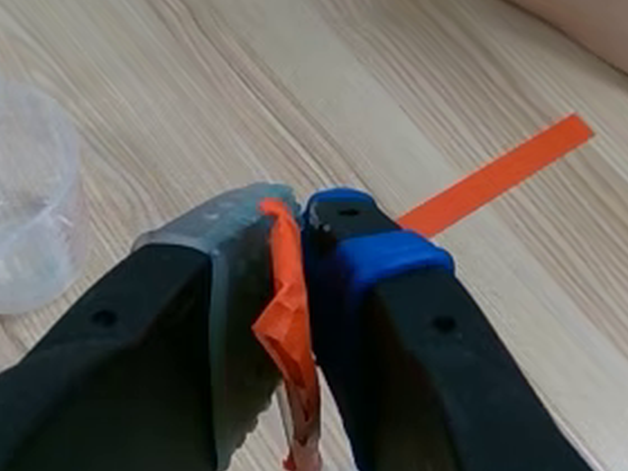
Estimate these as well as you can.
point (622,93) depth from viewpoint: 533 millimeters.
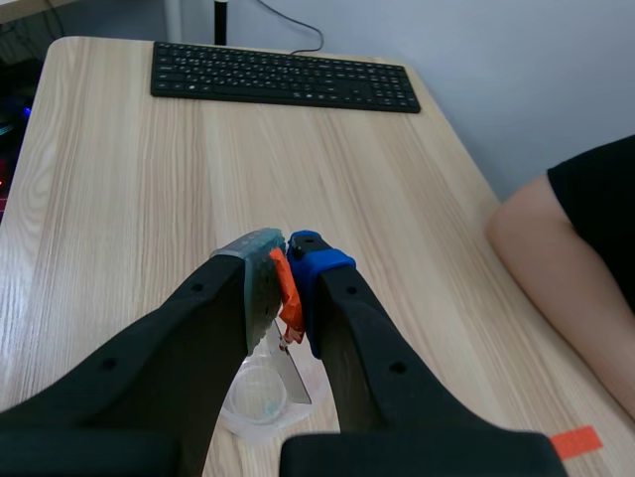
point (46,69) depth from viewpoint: 524 millimeters.
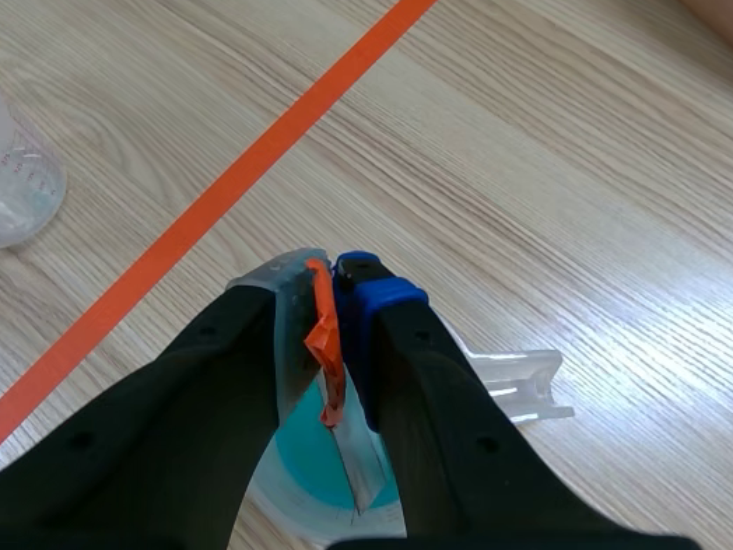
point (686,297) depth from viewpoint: 288 millimeters.
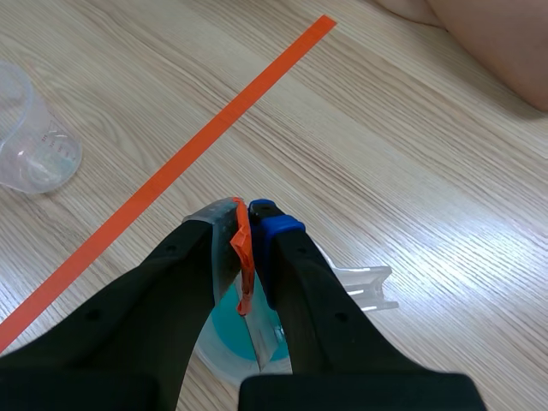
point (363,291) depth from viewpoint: 280 millimeters.
